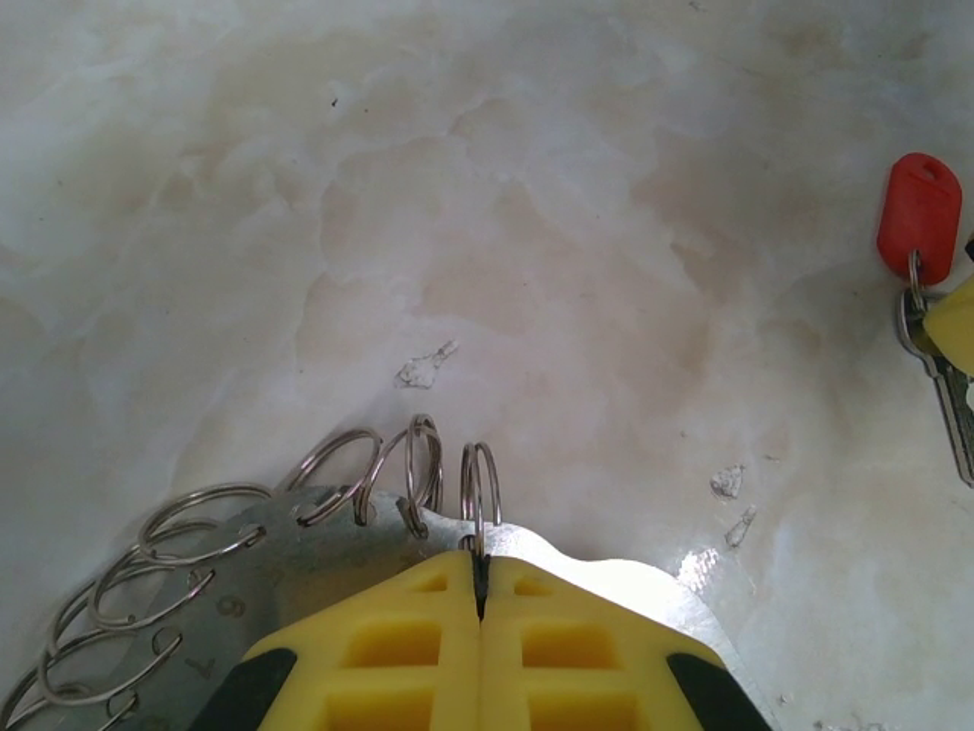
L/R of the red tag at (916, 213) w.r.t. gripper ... Right.
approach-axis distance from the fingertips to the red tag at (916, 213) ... 10.3 centimetres.
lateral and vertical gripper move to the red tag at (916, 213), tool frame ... 12.4 centimetres right / 3.8 centimetres up.
